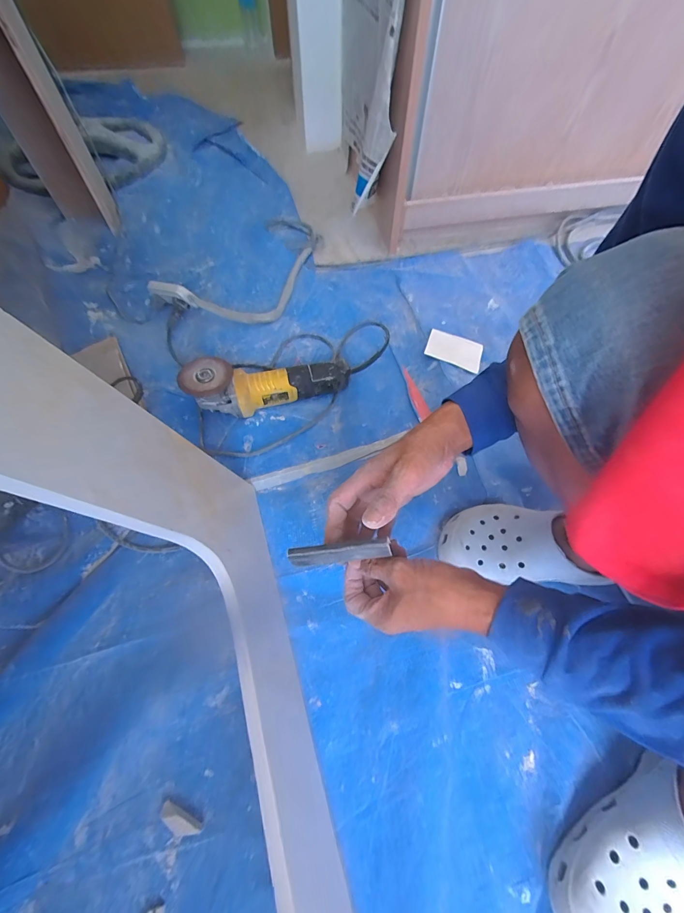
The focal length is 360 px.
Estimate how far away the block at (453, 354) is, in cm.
73.7
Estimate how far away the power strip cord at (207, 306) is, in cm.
82.7
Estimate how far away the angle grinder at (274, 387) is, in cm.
63.8
